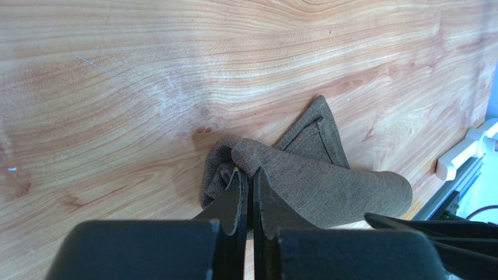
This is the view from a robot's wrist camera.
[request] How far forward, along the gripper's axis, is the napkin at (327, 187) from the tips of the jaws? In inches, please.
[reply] 0.9 in
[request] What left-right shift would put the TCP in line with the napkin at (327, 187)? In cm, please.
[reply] right by 6.1 cm
